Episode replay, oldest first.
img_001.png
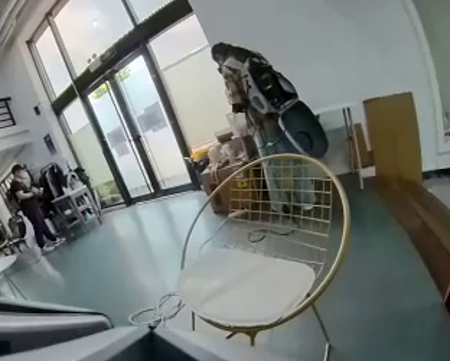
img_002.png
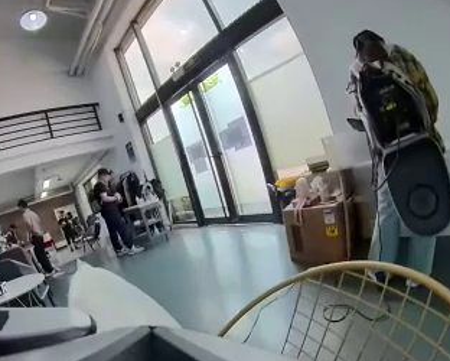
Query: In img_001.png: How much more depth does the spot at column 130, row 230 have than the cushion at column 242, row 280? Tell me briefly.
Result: By about 6.7 feet.
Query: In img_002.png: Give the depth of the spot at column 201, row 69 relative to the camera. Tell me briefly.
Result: I'd estimate 10.9 feet.
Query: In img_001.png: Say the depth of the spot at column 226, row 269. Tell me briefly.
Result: I'd say 2.1 feet.
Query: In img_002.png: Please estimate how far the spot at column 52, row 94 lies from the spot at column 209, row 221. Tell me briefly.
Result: About 16.1 feet.
